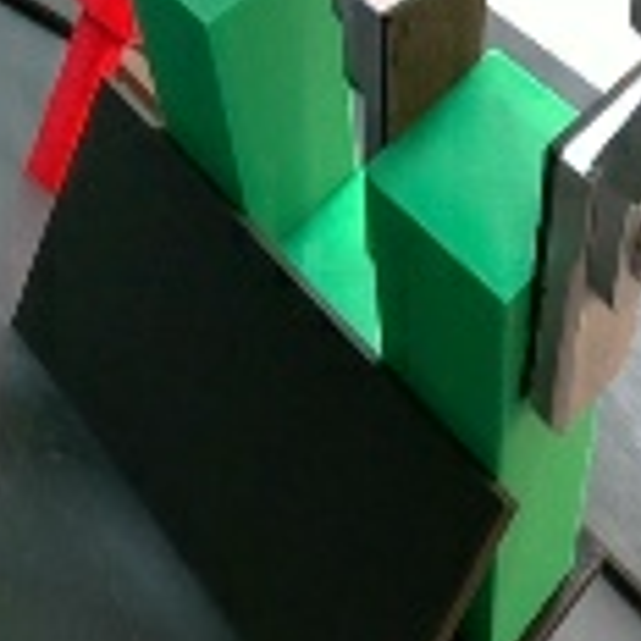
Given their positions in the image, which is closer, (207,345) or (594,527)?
(207,345)

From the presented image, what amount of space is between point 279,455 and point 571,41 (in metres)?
1.181

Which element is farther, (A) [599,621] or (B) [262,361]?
(A) [599,621]

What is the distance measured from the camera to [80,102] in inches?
11.71

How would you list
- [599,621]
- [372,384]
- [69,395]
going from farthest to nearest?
[599,621], [69,395], [372,384]

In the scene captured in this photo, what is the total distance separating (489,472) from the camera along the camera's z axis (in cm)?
14.4

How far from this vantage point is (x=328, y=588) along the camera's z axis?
157mm

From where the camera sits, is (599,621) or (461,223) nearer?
(461,223)

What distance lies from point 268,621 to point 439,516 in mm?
40

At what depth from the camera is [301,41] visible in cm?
17.3

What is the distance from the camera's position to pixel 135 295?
191 mm

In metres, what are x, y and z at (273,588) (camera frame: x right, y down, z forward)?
(-0.009, 0.038, 0.164)

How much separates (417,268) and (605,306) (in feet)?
0.096

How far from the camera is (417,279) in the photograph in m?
0.134

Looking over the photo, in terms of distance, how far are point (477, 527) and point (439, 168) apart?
0.044 m

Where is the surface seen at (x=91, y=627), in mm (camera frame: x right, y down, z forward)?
(-38, 38, 145)

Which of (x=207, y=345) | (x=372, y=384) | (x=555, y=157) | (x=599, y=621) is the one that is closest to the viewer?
(x=555, y=157)

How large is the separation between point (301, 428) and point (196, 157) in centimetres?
5.2

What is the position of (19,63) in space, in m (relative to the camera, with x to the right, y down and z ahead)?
(-0.130, -0.083, 0.412)

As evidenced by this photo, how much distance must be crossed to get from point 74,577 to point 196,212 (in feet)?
0.198

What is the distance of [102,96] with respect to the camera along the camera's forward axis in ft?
0.664

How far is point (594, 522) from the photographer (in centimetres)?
36.3

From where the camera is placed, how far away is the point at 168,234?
0.187 m
